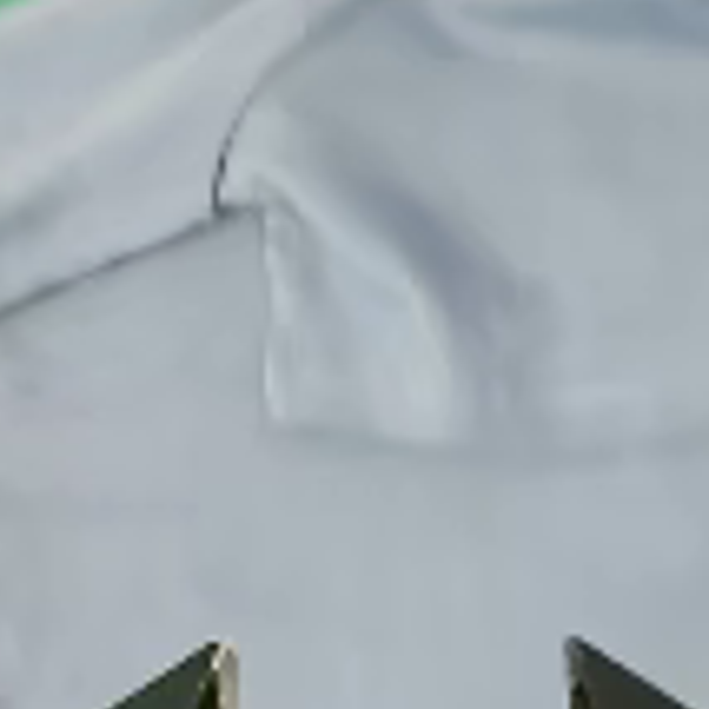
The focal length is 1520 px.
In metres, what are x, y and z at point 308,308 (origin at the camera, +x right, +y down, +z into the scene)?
(-0.013, -0.013, 0.438)

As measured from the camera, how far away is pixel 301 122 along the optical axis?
1.454 ft

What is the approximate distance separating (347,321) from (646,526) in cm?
10.2

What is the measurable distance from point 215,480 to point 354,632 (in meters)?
0.063

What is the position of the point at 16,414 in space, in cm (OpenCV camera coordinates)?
(-10.7, 1.9, 48.0)

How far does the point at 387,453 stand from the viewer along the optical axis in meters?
0.426

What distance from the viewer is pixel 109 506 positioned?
0.463 meters

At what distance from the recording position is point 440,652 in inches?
16.35

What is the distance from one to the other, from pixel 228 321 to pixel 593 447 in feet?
0.383

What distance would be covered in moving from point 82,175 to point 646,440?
0.194 meters

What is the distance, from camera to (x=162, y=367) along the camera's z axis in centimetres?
45.9

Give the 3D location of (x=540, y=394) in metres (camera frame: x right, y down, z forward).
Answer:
(0.050, 0.011, 0.408)

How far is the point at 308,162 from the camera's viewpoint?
1.448 ft

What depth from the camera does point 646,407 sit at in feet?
1.301

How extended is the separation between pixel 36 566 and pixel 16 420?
0.154 feet

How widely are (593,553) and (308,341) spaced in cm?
10.2

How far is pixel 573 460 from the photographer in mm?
404

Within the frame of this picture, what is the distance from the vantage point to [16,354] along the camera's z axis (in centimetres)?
48.2
